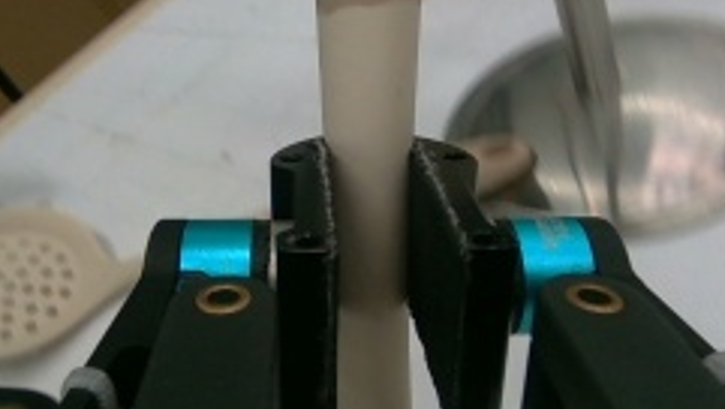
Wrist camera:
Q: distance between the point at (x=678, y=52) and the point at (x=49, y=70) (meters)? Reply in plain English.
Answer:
The estimated distance from the point at (x=49, y=70) to the point at (x=678, y=52) is 1.933 metres.
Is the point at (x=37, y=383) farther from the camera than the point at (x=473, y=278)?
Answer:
Yep
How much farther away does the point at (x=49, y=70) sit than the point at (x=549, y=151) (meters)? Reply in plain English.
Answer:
The range offset of the point at (x=49, y=70) beyond the point at (x=549, y=151) is 1.582 metres.
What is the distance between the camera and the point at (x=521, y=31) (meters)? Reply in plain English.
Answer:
From the lens, the point at (x=521, y=31) is about 0.374 metres away.
